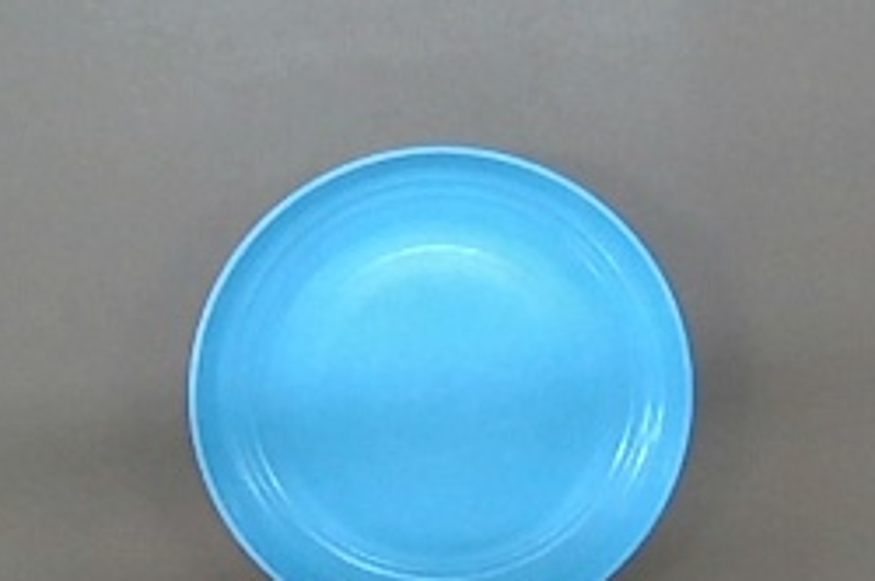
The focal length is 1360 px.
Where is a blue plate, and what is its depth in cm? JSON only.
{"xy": [439, 400], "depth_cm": 55.1}
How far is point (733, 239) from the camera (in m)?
0.550
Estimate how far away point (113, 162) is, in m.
0.541
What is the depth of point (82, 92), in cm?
53.7
